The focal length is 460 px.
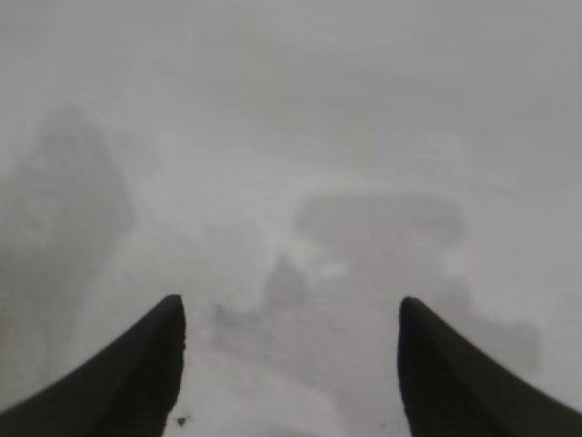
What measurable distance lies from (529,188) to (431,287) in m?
0.076

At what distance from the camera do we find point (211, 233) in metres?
0.290

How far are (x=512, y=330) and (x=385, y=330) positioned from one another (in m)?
0.066

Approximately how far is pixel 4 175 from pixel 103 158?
0.246 ft

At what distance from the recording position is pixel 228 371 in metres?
0.274

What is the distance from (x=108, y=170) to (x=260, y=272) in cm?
12.5

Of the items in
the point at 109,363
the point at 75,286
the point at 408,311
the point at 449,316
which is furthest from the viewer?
the point at 75,286

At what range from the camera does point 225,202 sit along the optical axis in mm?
292

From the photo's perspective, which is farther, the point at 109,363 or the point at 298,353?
the point at 298,353

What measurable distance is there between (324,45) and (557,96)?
0.138m

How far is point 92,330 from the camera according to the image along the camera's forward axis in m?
0.294

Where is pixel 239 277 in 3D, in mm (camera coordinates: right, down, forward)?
(-33, 42, 282)

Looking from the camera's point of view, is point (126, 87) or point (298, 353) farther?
point (126, 87)

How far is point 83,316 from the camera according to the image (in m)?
0.297

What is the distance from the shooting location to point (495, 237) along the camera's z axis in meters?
0.258

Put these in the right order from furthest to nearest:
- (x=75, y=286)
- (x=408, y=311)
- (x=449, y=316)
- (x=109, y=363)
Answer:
1. (x=75, y=286)
2. (x=449, y=316)
3. (x=408, y=311)
4. (x=109, y=363)

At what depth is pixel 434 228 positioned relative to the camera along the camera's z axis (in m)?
0.265

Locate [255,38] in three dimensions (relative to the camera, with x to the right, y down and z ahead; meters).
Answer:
(-0.025, -0.111, 0.306)

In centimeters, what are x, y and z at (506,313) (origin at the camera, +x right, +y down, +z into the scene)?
(11.3, 5.6, 25.0)

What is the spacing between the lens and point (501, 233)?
25.7cm

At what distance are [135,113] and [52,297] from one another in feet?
0.430

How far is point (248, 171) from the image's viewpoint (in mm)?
292

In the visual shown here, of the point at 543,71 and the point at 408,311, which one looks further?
the point at 543,71
